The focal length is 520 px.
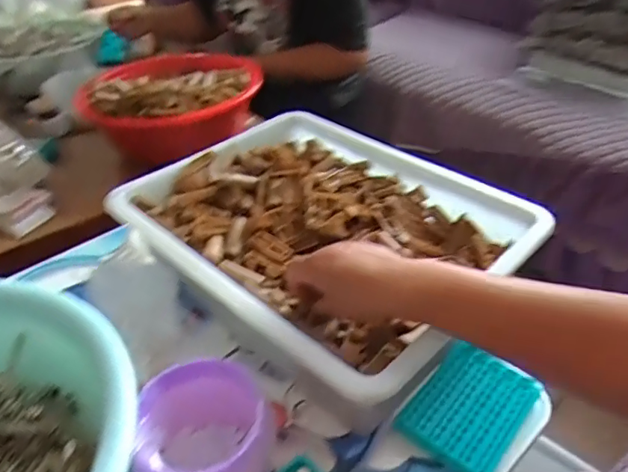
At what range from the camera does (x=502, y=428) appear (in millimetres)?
487

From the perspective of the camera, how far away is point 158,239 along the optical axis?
55.7cm

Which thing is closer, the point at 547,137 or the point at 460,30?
the point at 547,137

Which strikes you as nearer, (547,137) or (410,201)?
(410,201)

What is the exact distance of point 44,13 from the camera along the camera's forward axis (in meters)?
1.423

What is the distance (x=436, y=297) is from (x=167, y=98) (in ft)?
2.035

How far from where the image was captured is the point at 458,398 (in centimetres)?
51.7

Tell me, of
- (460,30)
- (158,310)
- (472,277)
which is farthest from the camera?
(460,30)

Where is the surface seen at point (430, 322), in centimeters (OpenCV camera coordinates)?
(9.6, 7.1, 43.0)

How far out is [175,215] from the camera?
0.633 meters

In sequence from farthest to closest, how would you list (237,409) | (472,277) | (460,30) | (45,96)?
(460,30), (45,96), (237,409), (472,277)

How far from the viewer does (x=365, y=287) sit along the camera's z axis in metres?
0.440

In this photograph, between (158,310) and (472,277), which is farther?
(158,310)

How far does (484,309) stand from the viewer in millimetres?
406

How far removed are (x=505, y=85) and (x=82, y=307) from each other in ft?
3.446

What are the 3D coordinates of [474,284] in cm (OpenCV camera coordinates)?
(12.7, 3.9, 41.3)

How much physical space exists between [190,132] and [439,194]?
43.5 cm

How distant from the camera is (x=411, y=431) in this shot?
48.8 cm

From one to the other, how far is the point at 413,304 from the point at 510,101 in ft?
2.916

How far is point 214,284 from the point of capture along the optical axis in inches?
19.76

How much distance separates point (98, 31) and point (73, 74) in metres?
0.284

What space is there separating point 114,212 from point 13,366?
0.617ft

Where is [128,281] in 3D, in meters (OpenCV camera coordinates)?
(-0.209, 0.052, 0.593)
